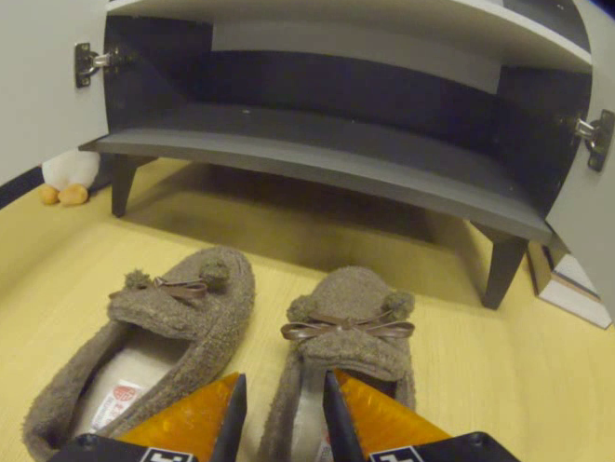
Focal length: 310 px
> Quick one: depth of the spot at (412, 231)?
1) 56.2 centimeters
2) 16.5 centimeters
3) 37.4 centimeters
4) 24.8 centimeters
3
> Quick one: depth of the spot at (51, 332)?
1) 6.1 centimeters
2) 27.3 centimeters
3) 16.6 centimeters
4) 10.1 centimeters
3
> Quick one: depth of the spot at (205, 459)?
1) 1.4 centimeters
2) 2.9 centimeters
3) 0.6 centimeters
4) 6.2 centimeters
4
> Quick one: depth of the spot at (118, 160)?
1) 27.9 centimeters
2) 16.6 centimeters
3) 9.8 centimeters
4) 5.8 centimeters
1
